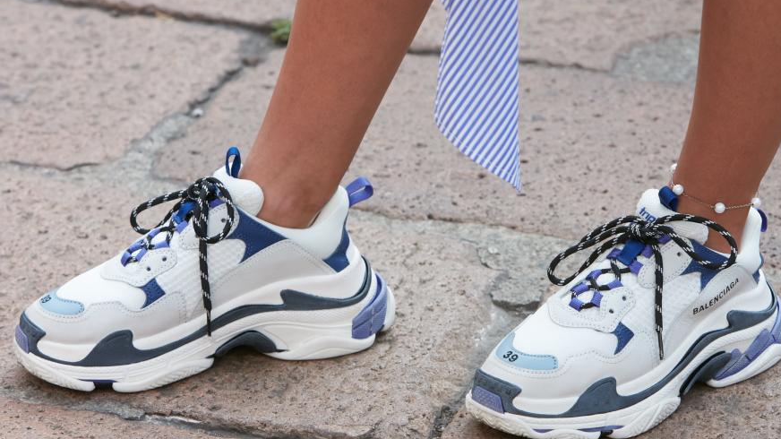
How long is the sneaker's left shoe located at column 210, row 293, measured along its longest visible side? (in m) 0.30
